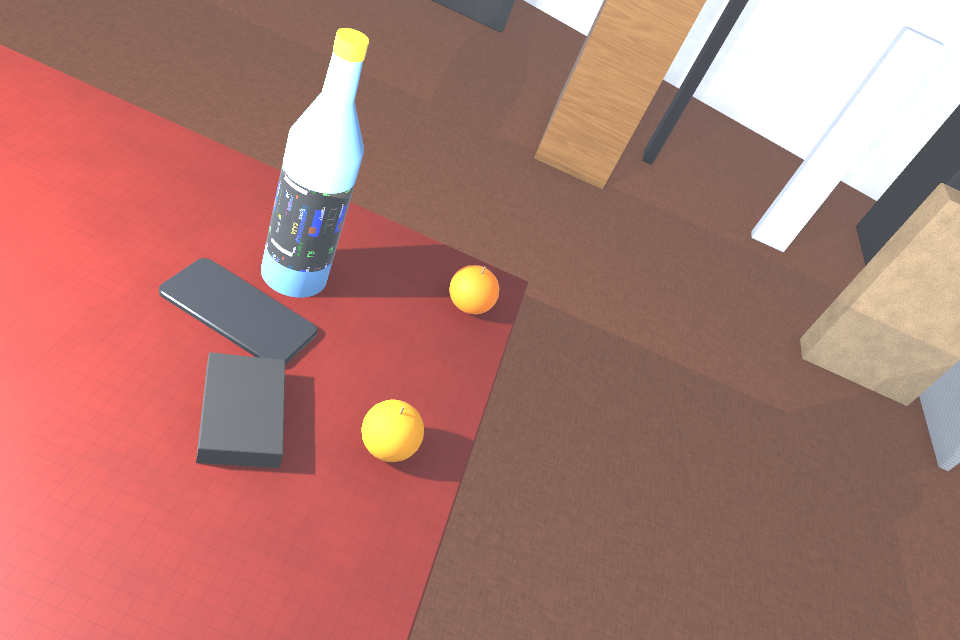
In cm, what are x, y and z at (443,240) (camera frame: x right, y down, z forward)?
(-10.6, -23.1, 227.4)

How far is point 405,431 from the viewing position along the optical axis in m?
0.738

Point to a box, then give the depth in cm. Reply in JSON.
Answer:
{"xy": [242, 411], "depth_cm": 72.5}

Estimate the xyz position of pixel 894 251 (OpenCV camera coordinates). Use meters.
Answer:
(1.173, -0.194, 2.211)

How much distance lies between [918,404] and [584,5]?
2.323 m

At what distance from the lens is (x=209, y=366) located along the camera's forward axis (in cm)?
74.8

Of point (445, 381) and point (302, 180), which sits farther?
point (445, 381)

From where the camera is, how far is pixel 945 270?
2.177 meters

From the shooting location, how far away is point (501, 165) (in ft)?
8.782

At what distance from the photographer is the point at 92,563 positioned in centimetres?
61.0

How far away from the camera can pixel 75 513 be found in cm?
63.2

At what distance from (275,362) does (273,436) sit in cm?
9.0

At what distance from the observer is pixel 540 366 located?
2.041 meters

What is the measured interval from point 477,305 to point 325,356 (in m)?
0.196

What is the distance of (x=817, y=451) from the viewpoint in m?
2.185

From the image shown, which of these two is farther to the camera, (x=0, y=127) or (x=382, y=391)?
(x=0, y=127)

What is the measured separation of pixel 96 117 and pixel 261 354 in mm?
430

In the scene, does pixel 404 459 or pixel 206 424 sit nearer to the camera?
pixel 206 424
